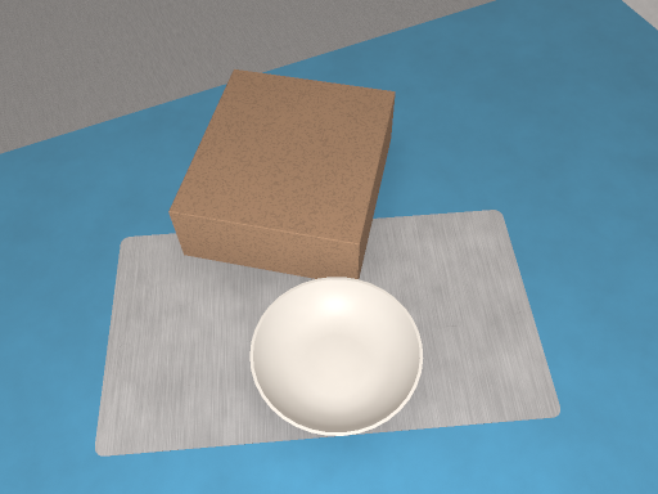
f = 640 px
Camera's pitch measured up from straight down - 35°
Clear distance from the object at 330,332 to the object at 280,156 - 1.4 centimeters
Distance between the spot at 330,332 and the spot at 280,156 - 19.8 centimeters
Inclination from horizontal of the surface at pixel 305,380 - 1°
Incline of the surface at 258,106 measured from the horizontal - 0°
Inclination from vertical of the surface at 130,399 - 90°
